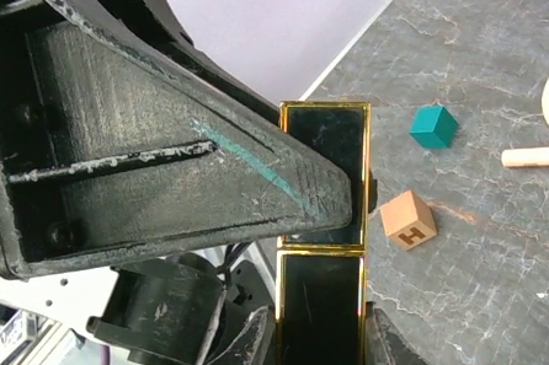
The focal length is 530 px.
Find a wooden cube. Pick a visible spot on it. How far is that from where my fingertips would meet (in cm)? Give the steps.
Where the fingertips would meet: pixel (321, 319), depth ≈ 15.0 cm
Wooden cube: pixel (408, 218), depth ≈ 40.0 cm
Forward = object depth − fingertip depth = 40.0 − 15.0 = 25.0 cm
Right of the fingertips ≈ 6.2 cm
Down from the fingertips ≈ -4.8 cm
Total distance = √(forward² + right² + down²) = √(25.0² + 6.2² + (-4.8)²) = 26.2 cm
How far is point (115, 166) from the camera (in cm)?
12.7
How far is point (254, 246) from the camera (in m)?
0.556
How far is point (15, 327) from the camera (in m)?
0.827
